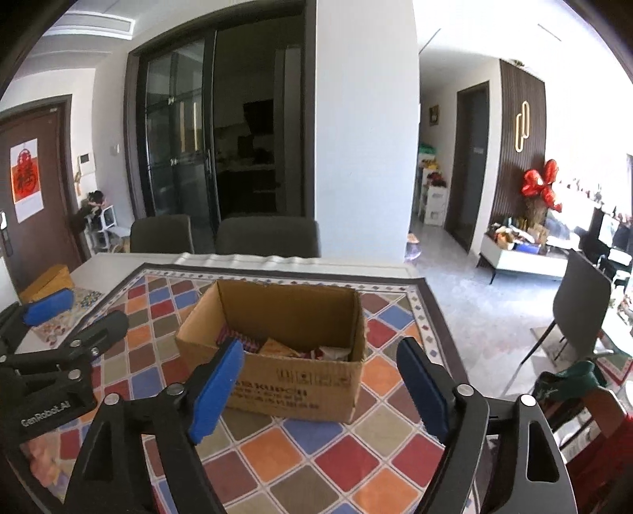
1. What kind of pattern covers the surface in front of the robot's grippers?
Multicoloured diamond tile pattern
2. farther from camera: the point at (256, 372) or the point at (362, 140)?
I think the point at (362, 140).
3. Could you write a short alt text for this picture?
Black robot grippers with blue pads reach toward an open cardboard box on a colourful patterned table in a home.
4. Which object, the point at (293, 386) or the point at (473, 352), has more distance to the camera?
Probably the point at (473, 352).
5. distance from camera to the point at (190, 152)?
That's 141.1 centimeters.
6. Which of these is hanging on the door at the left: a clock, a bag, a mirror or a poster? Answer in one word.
Poster
